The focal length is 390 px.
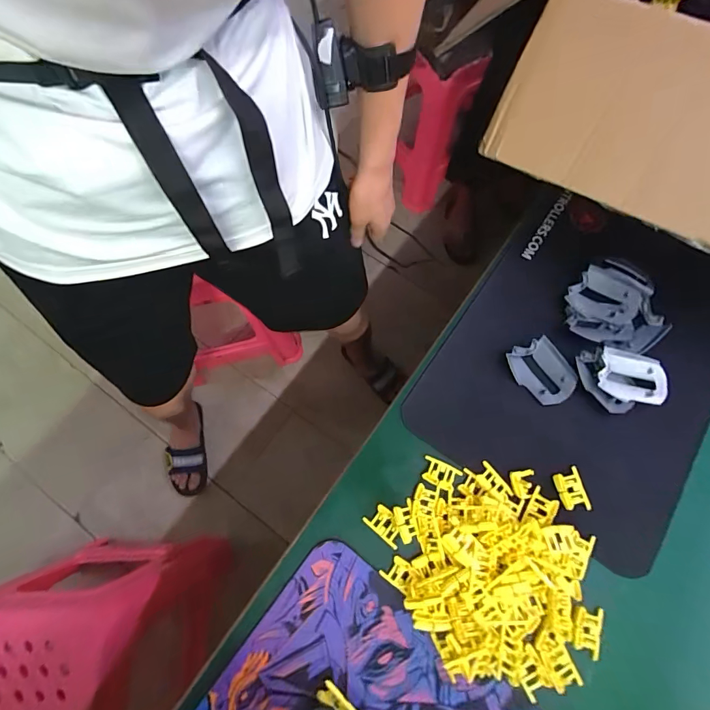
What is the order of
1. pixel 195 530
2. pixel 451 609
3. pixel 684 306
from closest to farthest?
pixel 451 609
pixel 684 306
pixel 195 530

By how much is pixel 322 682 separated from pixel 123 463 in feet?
3.407

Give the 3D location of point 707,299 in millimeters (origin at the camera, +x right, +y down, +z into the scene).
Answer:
(428, -68, 471)

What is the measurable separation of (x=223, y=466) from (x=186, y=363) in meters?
0.607

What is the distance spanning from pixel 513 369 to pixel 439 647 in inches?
11.92

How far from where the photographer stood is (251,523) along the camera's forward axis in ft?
3.643

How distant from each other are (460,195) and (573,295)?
1013mm

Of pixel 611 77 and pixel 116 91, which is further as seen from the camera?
pixel 611 77

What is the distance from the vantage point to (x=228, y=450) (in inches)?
47.01

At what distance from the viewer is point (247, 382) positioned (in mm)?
1245

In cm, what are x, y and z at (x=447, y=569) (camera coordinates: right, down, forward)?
(9.4, 21.7, 39.3)

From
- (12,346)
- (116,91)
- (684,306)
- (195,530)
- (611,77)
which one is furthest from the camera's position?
(12,346)

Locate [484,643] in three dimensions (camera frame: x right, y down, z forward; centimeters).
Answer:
(12.1, 27.0, 36.3)

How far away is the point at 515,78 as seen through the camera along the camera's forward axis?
1.478 feet

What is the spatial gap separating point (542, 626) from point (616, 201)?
45.6 cm

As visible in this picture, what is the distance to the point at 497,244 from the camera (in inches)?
50.53

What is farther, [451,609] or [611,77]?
[611,77]

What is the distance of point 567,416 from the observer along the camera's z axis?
0.455m

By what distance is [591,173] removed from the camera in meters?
0.435

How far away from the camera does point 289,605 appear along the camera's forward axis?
39.0cm

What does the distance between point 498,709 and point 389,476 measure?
0.227m

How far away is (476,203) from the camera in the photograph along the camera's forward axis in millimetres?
1345

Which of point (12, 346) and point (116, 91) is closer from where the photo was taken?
point (116, 91)
